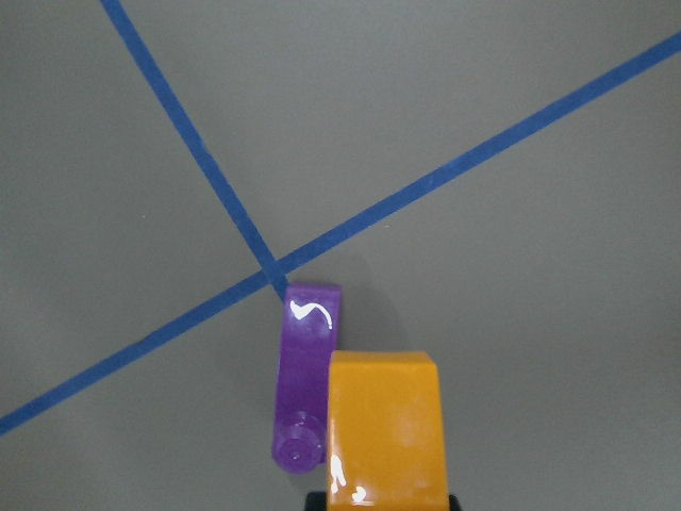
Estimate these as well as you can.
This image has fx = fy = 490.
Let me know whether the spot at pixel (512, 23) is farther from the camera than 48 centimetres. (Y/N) N
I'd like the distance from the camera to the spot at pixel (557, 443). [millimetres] 299 millimetres.
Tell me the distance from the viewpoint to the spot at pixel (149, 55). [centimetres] 28.8 centimetres or so.
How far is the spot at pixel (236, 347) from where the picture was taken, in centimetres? Its depth is about 30.2 centimetres.
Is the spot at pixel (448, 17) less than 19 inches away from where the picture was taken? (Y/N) Y
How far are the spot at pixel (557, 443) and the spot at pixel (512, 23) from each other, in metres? approx 0.249 metres
